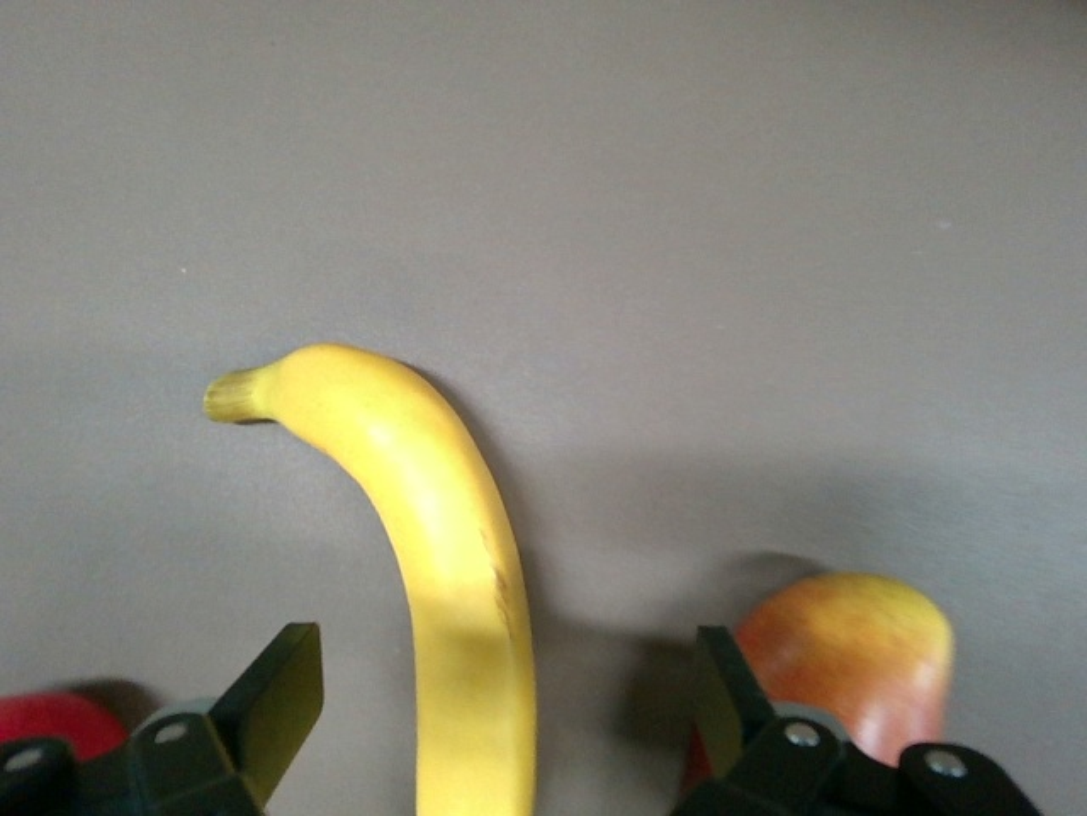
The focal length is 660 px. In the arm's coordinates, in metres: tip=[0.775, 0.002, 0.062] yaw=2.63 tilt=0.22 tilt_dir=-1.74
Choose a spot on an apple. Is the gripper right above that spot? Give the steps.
Apple: at (851, 645)
Going straight down, the gripper lands at: (522, 638)
Offset right in the picture ≈ 0.090 m
Offset up in the picture ≈ 0.001 m
Picture right, in the arm's axes = (cos(yaw), sin(yaw)) = (cos(2.63), sin(2.63)) = (-0.872, 0.490)
Picture up, in the arm's axes = (-sin(yaw), cos(yaw)) = (-0.490, -0.872)
Move = offset right × picture right + offset up × picture up = 0.090 × (-0.872, 0.490) + 0.001 × (-0.490, -0.872) = (-0.079, 0.043) m
Target = tip + move = (0.775, 0.002) + (-0.079, 0.043) = (0.696, 0.045) m
Distance to move = √((-0.079)² + 0.043²) = 0.090 m
Lined up (within 0.02 m)? 0.090 ≥ 0.02, so no
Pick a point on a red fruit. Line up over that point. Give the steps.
Red fruit: at (65, 714)
Going straight down, the gripper lands at: (522, 638)
Offset right in the picture ≈ -0.146 m
Offset up in the picture ≈ -0.024 m
Picture right, in the arm's axes = (cos(yaw), sin(yaw)) = (cos(2.63), sin(2.63)) = (-0.872, 0.490)
Picture up, in the arm's axes = (-sin(yaw), cos(yaw)) = (-0.490, -0.872)
Move = offset right × picture right + offset up × picture up = -0.146 × (-0.872, 0.490) + (-0.024) × (-0.490, -0.872) = (0.139, -0.051) m
Target = tip + move = (0.775, 0.002) + (0.139, -0.051) = (0.914, -0.049) m
Distance to move = √(0.139² + (-0.051)²) = 0.148 m
Already lined up (within 0.02 m)? 0.148 ≥ 0.02, so no
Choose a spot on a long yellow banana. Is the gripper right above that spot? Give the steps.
Long yellow banana: at (357, 403)
Going straight down, the gripper lands at: (522, 638)
Offset right in the picture ≈ -0.050 m
Offset up in the picture ≈ 0.071 m
Picture right, in the arm's axes = (cos(yaw), sin(yaw)) = (cos(2.63), sin(2.63)) = (-0.872, 0.490)
Picture up, in the arm's axes = (-sin(yaw), cos(yaw)) = (-0.490, -0.872)
Move = offset right × picture right + offset up × picture up = -0.050 × (-0.872, 0.490) + 0.071 × (-0.490, -0.872) = (0.009, -0.086) m
Target = tip + move = (0.775, 0.002) + (0.009, -0.086) = (0.784, -0.084) m
Distance to move = √(0.009² + (-0.086)²) = 0.086 m
Lined up (within 0.02 m)? 0.086 ≥ 0.02, so no
